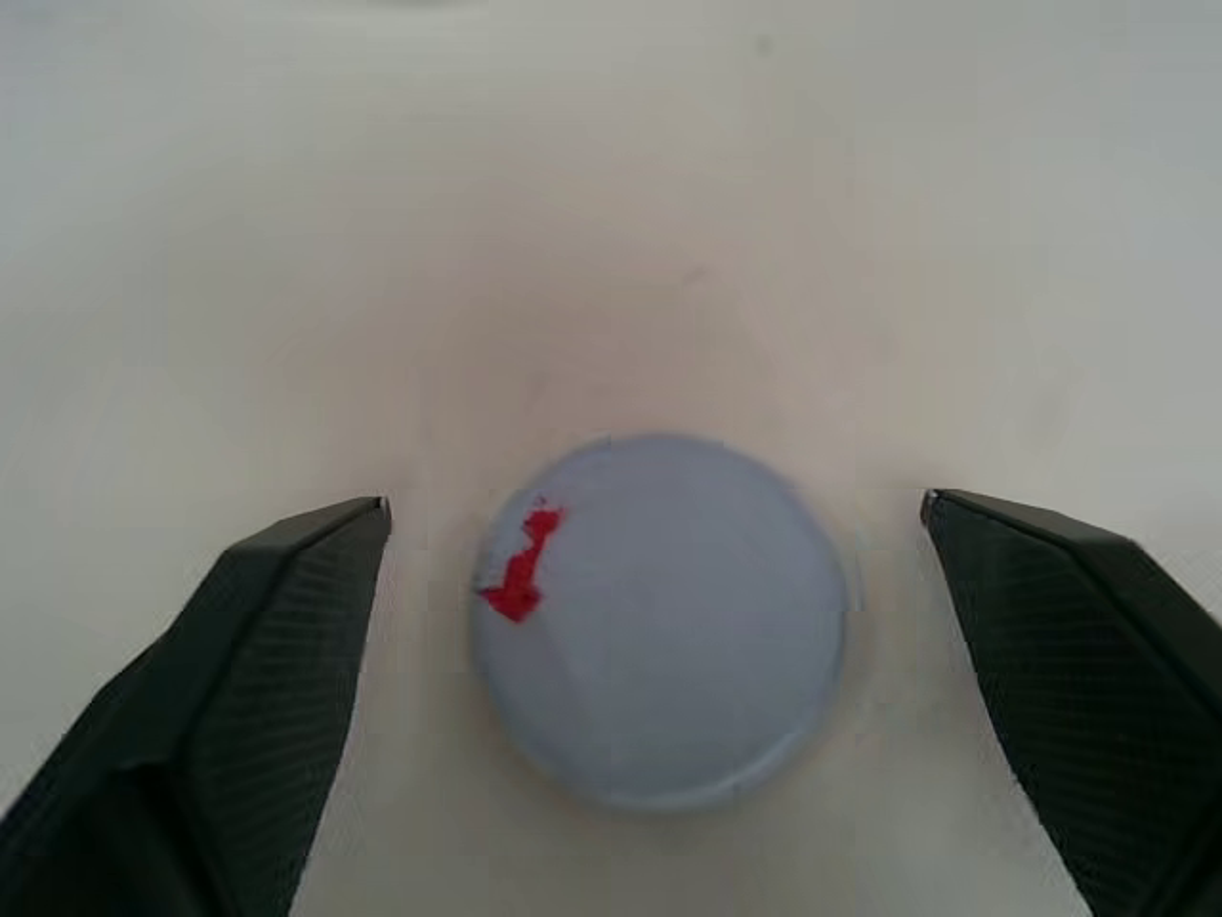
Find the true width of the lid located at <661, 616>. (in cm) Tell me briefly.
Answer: The span of the lid located at <661, 616> from edge to edge is 4.7 cm.
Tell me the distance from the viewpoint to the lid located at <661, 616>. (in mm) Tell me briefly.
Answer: From where the picture was taken, the lid located at <661, 616> is about 93 mm away.
